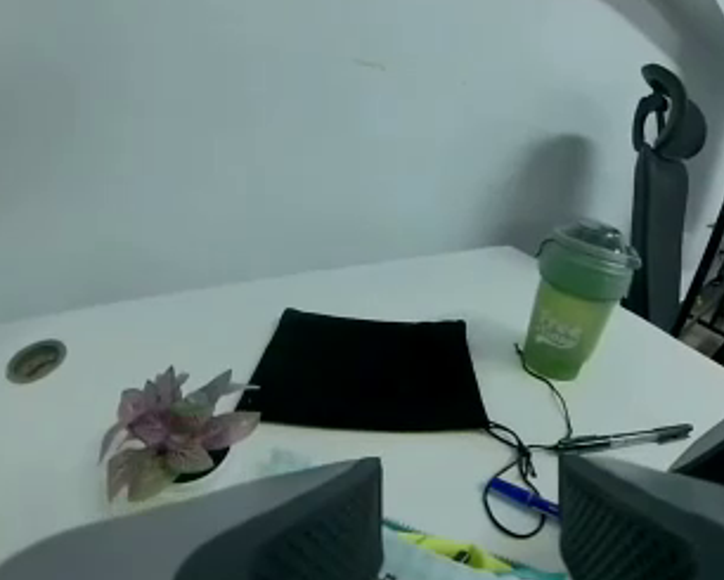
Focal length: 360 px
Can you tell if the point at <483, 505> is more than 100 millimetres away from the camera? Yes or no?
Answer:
yes
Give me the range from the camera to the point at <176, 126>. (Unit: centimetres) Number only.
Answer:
41.3
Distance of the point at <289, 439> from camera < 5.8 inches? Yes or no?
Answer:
no
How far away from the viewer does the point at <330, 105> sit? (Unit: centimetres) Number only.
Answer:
47.6
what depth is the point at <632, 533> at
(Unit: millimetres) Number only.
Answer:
50
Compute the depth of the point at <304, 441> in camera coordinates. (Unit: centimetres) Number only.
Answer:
25.9
